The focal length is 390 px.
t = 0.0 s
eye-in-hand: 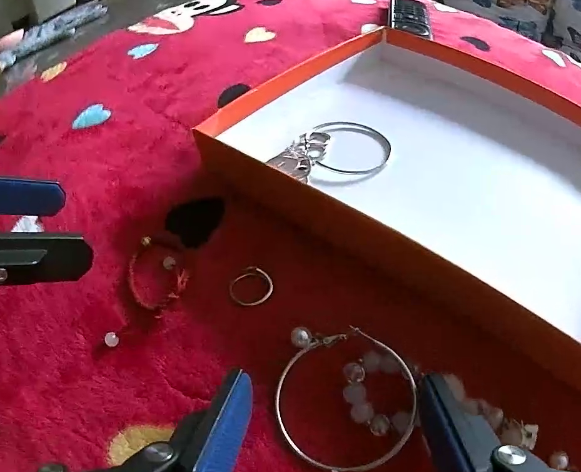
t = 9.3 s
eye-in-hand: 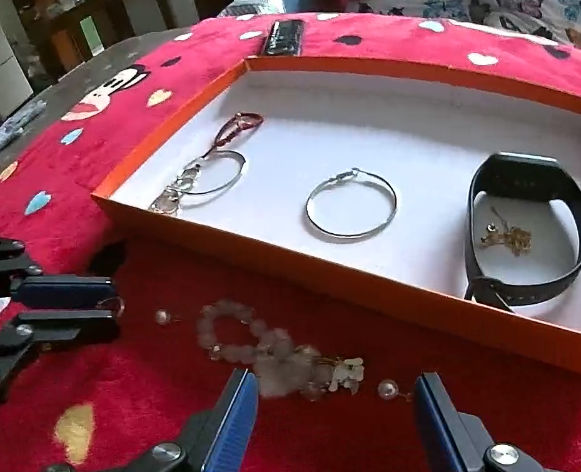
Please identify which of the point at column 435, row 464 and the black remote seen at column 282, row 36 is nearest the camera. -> the point at column 435, row 464
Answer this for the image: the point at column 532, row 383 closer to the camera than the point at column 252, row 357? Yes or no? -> yes
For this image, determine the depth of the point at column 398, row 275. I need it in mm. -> 169 mm
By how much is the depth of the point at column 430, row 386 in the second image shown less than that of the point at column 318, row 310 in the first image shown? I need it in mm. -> 49 mm
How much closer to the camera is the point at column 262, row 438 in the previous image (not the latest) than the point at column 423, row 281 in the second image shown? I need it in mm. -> 46 mm
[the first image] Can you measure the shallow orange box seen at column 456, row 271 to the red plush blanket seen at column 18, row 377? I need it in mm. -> 186 mm
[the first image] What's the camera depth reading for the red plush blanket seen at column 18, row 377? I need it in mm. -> 132 mm
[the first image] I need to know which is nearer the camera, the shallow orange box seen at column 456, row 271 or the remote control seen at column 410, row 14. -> the shallow orange box
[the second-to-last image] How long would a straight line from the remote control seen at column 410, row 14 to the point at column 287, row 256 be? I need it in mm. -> 313 mm
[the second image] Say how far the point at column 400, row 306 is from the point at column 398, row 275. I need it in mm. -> 30 mm
